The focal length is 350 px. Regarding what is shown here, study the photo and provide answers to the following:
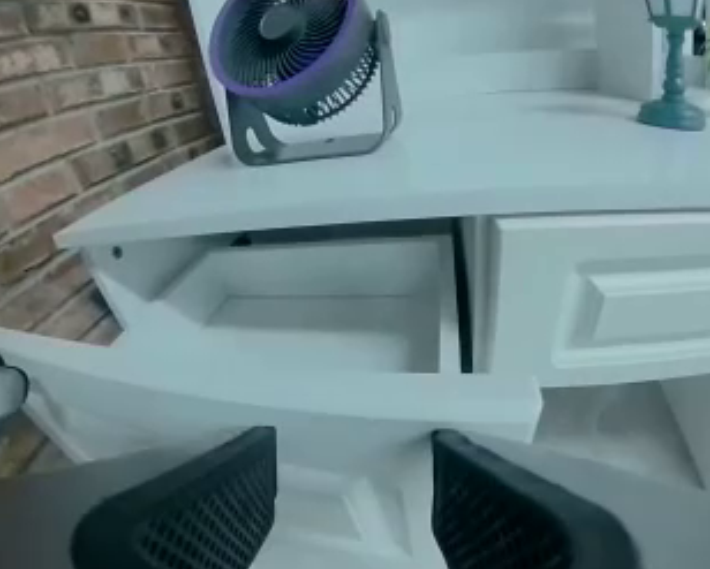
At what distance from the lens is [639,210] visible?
0.550 ft

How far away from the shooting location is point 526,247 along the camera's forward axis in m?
0.191

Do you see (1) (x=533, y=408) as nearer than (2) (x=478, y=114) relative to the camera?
Yes

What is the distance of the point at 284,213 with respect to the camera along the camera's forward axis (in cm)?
21.5

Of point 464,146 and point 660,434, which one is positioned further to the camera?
point 660,434

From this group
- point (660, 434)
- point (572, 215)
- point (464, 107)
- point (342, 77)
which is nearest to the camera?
point (572, 215)

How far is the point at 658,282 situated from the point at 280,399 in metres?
0.237

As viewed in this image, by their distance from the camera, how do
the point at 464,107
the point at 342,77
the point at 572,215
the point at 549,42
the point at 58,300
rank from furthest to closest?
the point at 549,42
the point at 464,107
the point at 58,300
the point at 342,77
the point at 572,215

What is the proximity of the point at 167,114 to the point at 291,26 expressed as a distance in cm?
46.3

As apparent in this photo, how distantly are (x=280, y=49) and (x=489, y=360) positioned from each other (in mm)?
314

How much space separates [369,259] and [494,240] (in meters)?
0.240

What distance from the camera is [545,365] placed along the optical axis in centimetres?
23.9

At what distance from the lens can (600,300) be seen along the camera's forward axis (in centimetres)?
20.1

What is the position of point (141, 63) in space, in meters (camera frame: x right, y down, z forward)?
(-0.385, -0.394, 0.500)

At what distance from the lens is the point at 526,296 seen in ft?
0.691

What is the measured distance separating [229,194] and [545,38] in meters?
0.759

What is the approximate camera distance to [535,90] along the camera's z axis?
0.587 m

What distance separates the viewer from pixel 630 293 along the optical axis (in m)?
0.191

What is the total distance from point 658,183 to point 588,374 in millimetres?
146

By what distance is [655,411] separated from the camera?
0.778m

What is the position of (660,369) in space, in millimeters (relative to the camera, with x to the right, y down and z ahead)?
(240, 70, 221)

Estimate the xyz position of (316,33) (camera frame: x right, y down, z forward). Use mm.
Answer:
(-32, -215, 256)

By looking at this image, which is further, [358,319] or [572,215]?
[358,319]
